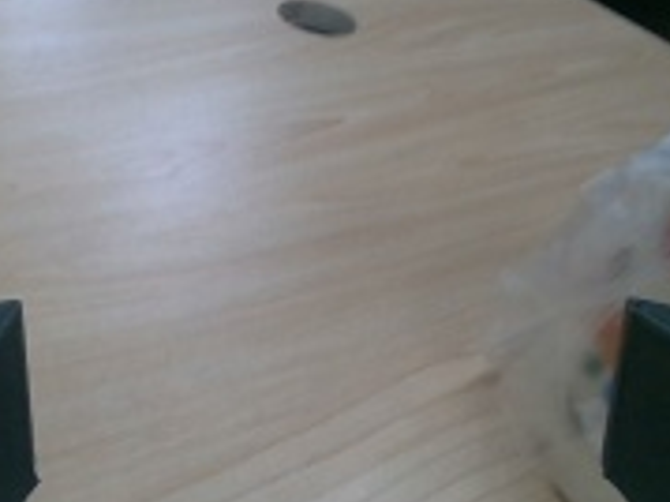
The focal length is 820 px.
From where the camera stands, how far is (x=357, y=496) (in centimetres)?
24.2

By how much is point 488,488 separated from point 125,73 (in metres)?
0.270

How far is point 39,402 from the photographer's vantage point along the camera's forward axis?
237 millimetres

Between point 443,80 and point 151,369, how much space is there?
29.0 cm

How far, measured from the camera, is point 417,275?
336mm

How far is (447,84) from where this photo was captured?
1.590 ft

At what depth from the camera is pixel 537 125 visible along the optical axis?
1.537 feet

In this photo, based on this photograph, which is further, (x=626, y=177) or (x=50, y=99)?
(x=50, y=99)

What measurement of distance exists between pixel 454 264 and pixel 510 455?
9.9cm

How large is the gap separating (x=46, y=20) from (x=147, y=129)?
11.3 centimetres

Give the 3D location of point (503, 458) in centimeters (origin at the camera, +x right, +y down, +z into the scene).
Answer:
(5.4, 6.8, 26.9)

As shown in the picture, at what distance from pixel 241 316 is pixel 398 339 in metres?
0.059

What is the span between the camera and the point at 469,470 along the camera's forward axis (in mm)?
261

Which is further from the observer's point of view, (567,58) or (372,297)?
(567,58)

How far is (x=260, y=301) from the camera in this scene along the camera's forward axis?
29.9 cm

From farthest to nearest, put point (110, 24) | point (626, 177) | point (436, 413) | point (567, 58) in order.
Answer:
point (567, 58) > point (110, 24) > point (436, 413) > point (626, 177)

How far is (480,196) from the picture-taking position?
0.395 m

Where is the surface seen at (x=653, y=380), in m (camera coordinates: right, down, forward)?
(0.035, 0.014, 0.093)

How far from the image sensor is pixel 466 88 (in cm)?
48.7

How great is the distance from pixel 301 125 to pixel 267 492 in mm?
218

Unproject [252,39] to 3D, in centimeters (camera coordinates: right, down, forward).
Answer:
(-4.8, -12.0, 47.1)

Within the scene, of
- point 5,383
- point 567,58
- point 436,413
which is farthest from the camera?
point 567,58
